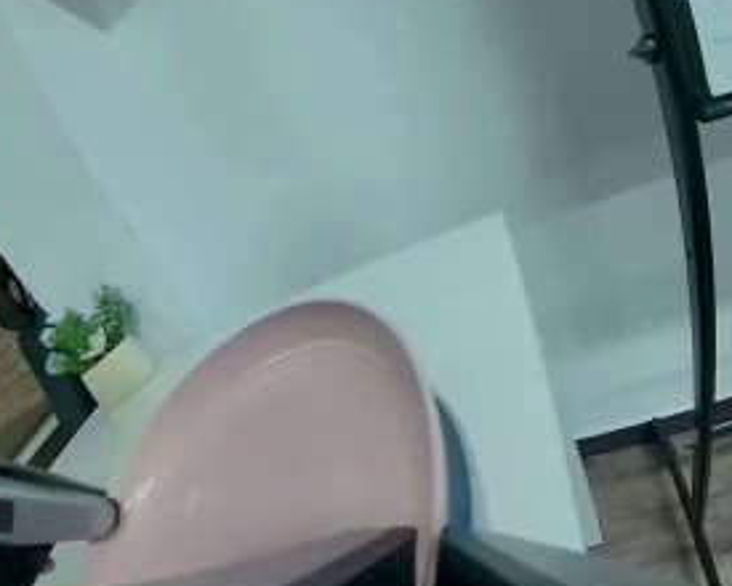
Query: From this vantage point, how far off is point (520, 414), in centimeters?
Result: 20.8 centimeters
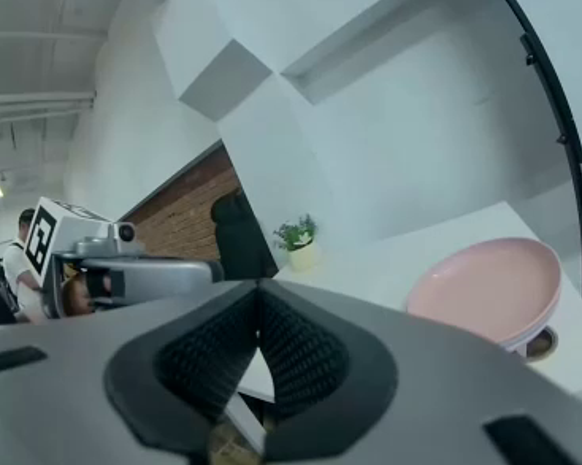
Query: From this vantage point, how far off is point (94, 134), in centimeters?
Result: 203.8 centimeters
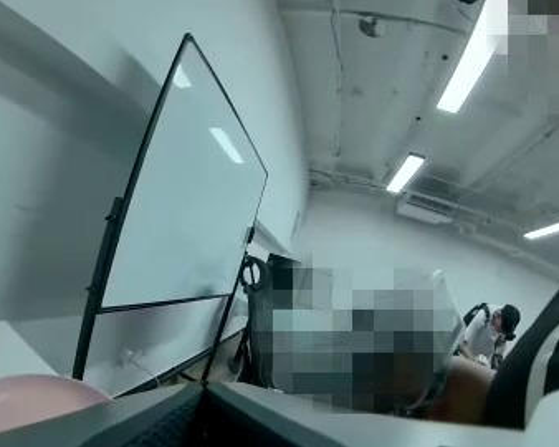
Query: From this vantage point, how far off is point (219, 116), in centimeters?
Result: 97.9 centimeters
